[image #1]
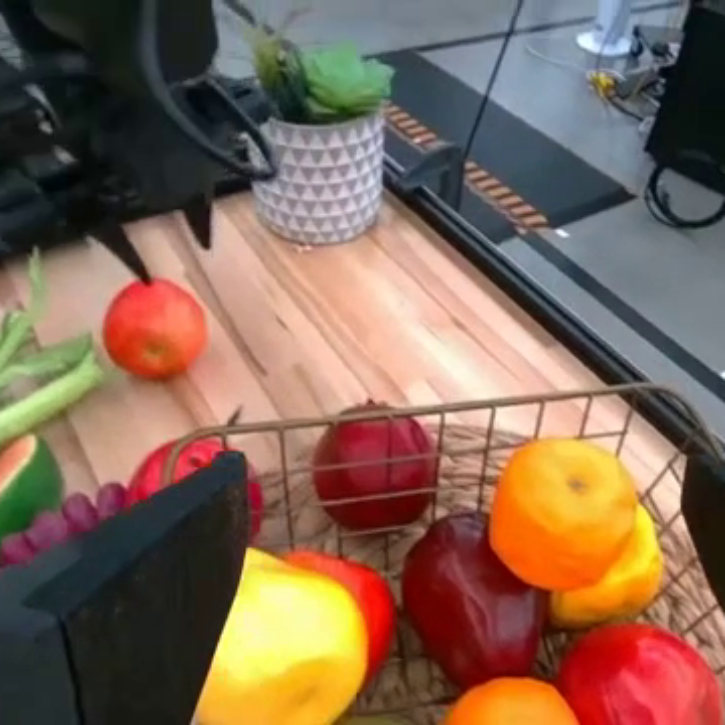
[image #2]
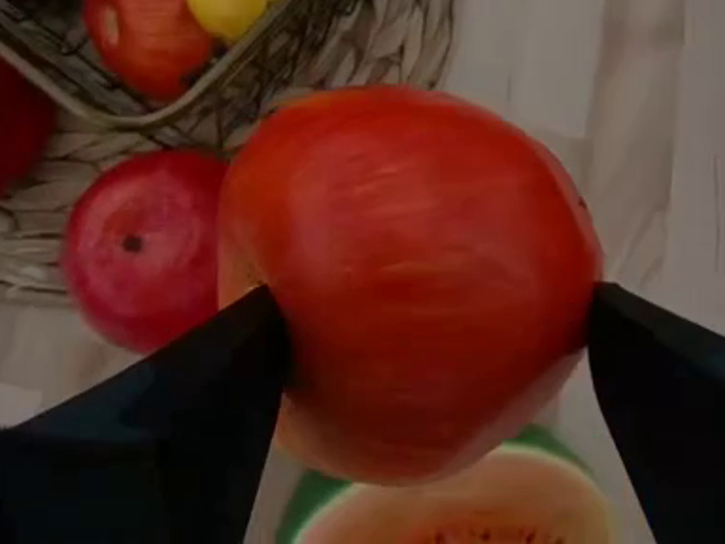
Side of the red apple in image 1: right.
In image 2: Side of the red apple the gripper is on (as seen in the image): right
